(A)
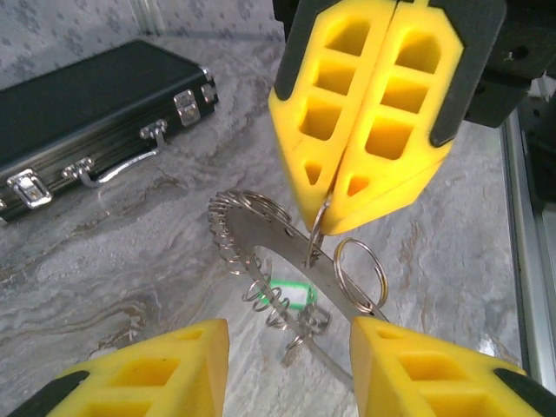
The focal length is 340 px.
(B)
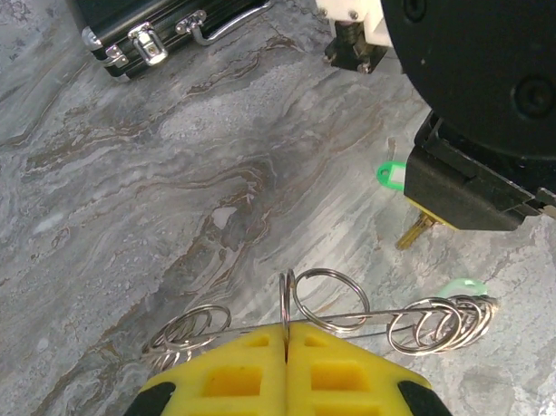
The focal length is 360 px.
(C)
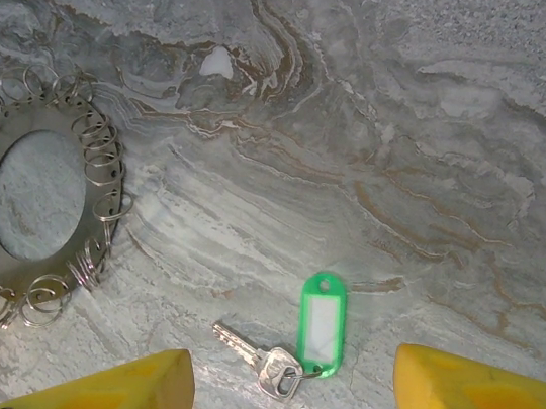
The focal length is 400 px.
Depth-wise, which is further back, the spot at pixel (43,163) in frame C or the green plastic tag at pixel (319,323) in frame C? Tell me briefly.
the spot at pixel (43,163) in frame C
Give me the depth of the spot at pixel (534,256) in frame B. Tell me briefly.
About 0.231 meters.
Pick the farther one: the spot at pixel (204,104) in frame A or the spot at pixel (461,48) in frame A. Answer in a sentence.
The more distant is the spot at pixel (204,104) in frame A.
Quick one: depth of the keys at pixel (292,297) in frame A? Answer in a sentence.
I'd say 0.281 meters.
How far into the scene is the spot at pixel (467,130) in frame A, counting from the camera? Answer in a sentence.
I'd say 0.410 meters.
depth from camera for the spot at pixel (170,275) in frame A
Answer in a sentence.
Its depth is about 0.307 meters.
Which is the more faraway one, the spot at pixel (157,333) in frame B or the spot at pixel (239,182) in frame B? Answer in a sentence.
The spot at pixel (239,182) in frame B is more distant.
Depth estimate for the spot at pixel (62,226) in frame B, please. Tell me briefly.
Depth: 0.335 meters.
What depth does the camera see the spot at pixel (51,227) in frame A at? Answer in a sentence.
I'd estimate 0.362 meters.
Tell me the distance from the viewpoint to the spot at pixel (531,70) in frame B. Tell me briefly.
0.051 meters or so.
